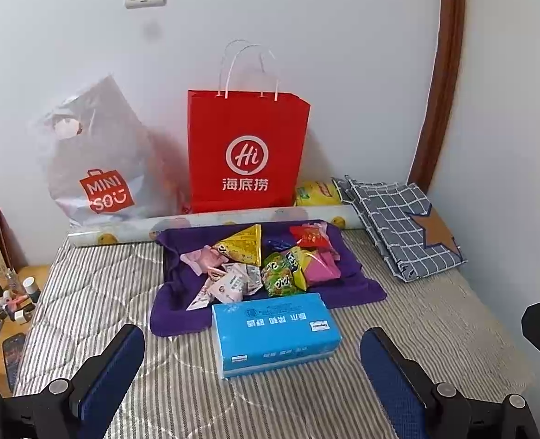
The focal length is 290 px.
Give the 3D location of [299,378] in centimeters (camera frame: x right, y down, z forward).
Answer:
(4.1, 20.7, 33.0)

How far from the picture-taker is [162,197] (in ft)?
1.783

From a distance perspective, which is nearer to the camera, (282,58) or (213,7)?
(213,7)

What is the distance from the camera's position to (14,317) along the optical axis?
1.490ft

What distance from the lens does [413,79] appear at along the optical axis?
0.681 meters

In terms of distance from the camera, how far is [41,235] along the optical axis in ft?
2.010

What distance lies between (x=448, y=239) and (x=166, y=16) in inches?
32.95

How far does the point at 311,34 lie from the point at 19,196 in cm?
84.2

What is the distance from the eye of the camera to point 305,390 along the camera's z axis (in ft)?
1.045

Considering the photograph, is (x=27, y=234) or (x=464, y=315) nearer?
(x=464, y=315)

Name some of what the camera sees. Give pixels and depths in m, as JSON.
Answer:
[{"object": "gold triangular packet", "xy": [243, 244], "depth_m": 0.469}, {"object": "rumpled purple cloth", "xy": [358, 292], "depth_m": 0.446}]

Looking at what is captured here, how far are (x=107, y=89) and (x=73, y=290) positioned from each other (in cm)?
34.2

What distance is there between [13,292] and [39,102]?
0.493 m

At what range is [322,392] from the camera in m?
0.317

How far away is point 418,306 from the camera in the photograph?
472 mm

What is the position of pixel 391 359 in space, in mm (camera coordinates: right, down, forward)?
(43, 47, 84)

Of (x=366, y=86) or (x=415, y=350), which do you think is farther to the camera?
(x=366, y=86)

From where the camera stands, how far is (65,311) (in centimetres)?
35.5
